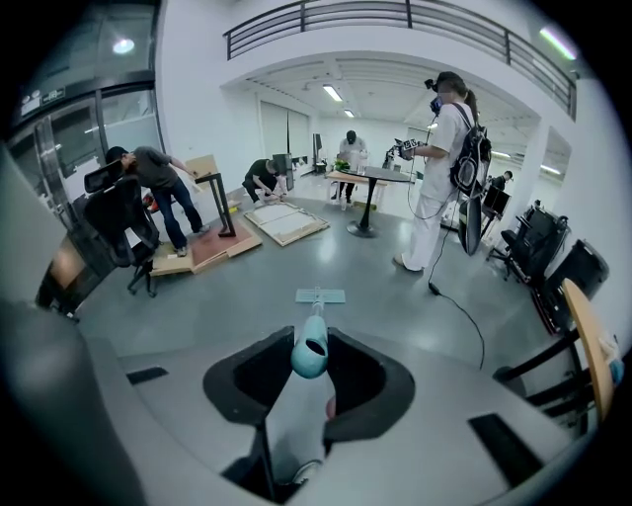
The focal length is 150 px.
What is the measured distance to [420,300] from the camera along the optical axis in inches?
37.17

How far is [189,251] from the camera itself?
52.31 inches

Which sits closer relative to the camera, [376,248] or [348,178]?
[376,248]

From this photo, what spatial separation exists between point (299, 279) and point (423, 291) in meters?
0.980

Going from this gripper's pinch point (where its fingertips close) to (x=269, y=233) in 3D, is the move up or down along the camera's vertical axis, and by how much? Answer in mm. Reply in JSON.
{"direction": "up", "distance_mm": 281}

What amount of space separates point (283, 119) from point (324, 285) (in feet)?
15.253

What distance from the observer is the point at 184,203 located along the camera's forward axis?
1.200 metres

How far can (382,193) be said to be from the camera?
2.060 m

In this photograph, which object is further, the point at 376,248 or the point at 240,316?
the point at 376,248

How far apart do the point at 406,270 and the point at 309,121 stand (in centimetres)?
569.8

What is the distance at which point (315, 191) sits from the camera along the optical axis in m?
3.283

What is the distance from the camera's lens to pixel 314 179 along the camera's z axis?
441.1cm

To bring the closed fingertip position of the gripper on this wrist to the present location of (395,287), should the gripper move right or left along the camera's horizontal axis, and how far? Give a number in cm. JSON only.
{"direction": "right", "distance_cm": 61.7}

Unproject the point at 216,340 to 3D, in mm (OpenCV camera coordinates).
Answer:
(-588, 510, 714)

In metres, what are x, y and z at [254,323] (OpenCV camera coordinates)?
(-0.377, 0.423, 0.825)

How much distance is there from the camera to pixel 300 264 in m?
1.254

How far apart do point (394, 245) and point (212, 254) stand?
1.860 metres

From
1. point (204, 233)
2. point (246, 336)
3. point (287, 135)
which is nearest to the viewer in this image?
point (246, 336)

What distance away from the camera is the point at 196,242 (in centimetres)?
148.6

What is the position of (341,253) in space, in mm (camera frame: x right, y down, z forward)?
(233, -8, 1375)

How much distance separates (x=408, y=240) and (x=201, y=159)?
3148mm

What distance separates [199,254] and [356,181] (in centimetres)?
209.7

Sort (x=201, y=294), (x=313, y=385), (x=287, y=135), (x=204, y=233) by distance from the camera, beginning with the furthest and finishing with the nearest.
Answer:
(x=287, y=135) → (x=204, y=233) → (x=201, y=294) → (x=313, y=385)

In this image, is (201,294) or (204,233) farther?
(204,233)

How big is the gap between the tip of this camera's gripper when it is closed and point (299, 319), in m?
0.834

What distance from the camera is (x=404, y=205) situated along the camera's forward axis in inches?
101.08

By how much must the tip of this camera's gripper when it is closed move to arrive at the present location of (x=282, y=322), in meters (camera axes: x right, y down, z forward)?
(-0.193, 0.359, 0.736)
